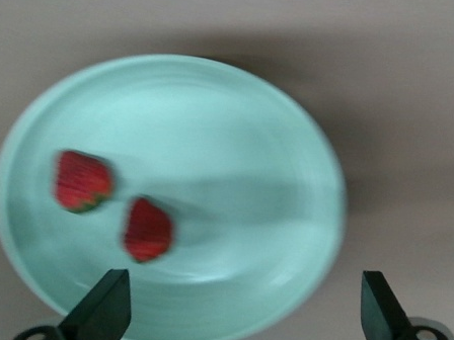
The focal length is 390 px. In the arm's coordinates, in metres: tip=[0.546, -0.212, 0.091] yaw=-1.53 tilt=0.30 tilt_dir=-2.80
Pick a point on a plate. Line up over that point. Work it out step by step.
Plate: at (218, 147)
Where the gripper would land: (241, 175)
Error right in the picture ≈ -0.013 m
Error up in the picture ≈ 0.020 m
Picture right, in the arm's axes = (cos(yaw), sin(yaw)) = (cos(-1.53), sin(-1.53)) = (0.041, -0.999)
Picture up, in the arm's axes = (-sin(yaw), cos(yaw)) = (0.999, 0.041)
Move = error right * picture right + error up * picture up = -0.013 * (0.041, -0.999) + 0.020 * (0.999, 0.041) = (0.019, 0.014) m
Target = tip + move = (0.546, -0.212) + (0.019, 0.014) = (0.565, -0.198) m
Length of the move = sqrt(0.019^2 + 0.014^2) = 0.024 m
Lined up before the move (within 0.02 m)? 0.024 >= 0.02, so no
